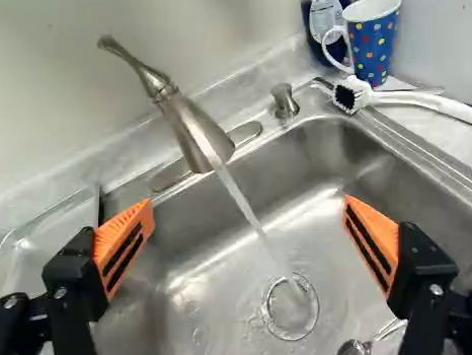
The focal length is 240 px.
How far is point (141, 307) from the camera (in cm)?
46.7
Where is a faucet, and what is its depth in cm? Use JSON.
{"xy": [183, 127], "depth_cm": 24.3}
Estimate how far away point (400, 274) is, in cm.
11.4
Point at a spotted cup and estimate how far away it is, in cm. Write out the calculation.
Pixel: (373, 48)
Edge pixels: (331, 29), (393, 42)
Span in pixels = sqrt((393 - 331)**2 + (42 - 29)**2) = 63 px
Actual span ~ 10.6 cm
Distance = focal length * actual span / span in pixels = 240 * 10.6 / 63 = 40.4 cm
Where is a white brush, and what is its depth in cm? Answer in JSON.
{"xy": [438, 107], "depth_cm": 37.9}
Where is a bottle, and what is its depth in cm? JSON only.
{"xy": [321, 8], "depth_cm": 44.5}
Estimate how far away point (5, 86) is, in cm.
38.8
